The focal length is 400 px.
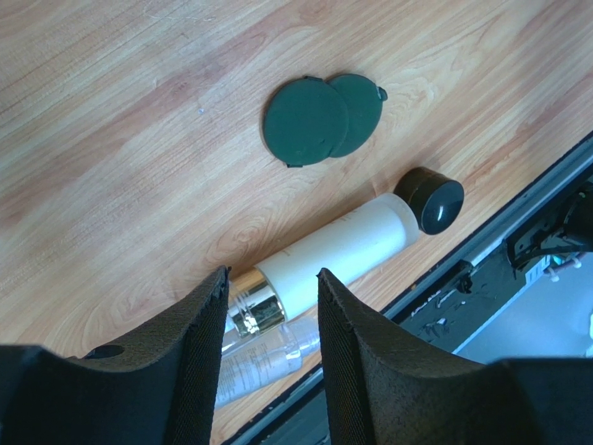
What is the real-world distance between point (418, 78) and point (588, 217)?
0.29 meters

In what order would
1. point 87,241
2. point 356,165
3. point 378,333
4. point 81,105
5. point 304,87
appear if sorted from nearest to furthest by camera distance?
point 378,333 < point 81,105 < point 87,241 < point 304,87 < point 356,165

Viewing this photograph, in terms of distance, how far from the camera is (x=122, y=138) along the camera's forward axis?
19.6 centimetres

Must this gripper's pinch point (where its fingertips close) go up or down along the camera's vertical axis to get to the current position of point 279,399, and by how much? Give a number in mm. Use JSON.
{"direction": "down", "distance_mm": 141}

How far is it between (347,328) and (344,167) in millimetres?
201

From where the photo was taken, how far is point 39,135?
0.576 ft

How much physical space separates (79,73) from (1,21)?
0.03 meters

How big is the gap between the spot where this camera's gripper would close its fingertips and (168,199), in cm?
10.2

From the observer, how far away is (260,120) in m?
0.23

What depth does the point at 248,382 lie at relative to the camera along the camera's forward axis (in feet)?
0.86

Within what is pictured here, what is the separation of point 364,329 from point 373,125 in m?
0.20

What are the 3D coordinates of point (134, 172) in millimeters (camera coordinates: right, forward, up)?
(-85, 206, 26)

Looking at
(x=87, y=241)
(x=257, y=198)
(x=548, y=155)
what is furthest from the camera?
(x=548, y=155)

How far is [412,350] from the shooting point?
7.8 centimetres

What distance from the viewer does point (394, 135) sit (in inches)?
11.54

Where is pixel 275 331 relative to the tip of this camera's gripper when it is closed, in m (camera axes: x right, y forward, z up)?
(-0.006, 0.130, -0.056)

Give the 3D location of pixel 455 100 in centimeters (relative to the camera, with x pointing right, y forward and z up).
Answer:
(12.0, 31.2, 9.3)

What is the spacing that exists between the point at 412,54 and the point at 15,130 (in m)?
0.24

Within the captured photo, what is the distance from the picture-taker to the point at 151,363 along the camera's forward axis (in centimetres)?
6.3

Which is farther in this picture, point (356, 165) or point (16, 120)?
point (356, 165)

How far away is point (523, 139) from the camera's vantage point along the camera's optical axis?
1.256 ft

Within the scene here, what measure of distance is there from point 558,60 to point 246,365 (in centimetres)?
36.1

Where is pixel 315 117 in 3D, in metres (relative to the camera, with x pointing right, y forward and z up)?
(0.011, 0.237, 0.062)

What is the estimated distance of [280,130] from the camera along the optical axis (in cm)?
23.3

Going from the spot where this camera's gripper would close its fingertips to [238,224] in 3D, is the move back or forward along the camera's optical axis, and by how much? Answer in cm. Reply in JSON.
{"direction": "forward", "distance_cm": 10.5}

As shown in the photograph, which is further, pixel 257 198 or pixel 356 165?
pixel 356 165

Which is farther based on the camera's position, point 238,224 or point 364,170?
point 364,170
